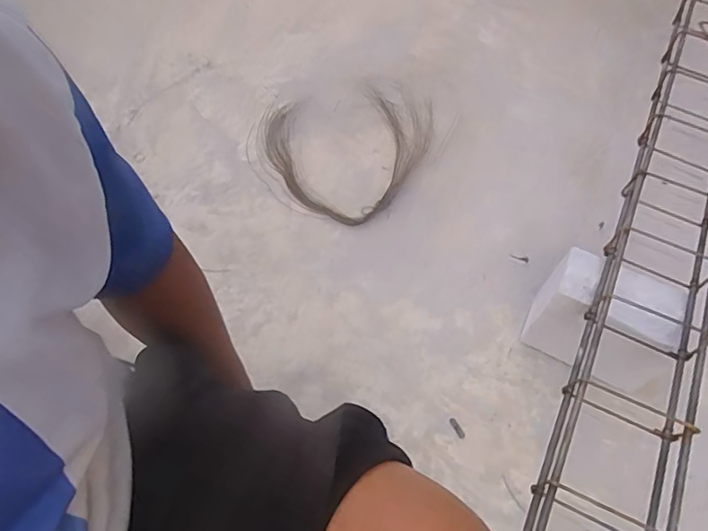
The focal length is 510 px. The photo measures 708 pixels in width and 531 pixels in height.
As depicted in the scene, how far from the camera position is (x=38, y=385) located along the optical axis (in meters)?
0.24

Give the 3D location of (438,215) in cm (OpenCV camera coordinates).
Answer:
(18.1, -10.7, 110.6)

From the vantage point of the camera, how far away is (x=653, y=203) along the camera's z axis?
903 millimetres

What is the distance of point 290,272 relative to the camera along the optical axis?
0.99 m

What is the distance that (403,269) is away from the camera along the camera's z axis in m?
1.03

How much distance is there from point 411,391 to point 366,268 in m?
0.26

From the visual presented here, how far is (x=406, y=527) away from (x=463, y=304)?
714mm

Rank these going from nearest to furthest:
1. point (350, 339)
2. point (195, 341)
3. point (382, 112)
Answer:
point (195, 341)
point (350, 339)
point (382, 112)

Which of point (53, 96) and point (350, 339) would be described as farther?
point (350, 339)

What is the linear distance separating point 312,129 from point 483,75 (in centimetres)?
64.6

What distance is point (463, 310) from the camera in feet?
3.17

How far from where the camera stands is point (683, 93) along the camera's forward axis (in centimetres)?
103.9

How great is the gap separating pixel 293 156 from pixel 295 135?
62mm

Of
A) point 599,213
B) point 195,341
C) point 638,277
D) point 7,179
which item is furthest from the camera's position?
point 599,213

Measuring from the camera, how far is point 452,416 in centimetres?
84.1

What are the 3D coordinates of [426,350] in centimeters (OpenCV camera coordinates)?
(13.1, 15.2, 92.4)

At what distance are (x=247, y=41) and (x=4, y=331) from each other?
4.675ft

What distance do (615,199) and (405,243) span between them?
1.626 ft

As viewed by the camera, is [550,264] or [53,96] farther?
[550,264]

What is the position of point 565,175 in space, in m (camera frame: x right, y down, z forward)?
(0.538, -0.229, 1.307)

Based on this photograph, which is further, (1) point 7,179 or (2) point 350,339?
(2) point 350,339

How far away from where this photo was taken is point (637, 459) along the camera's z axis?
2.631 feet

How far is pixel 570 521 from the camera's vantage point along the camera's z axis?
75.9cm
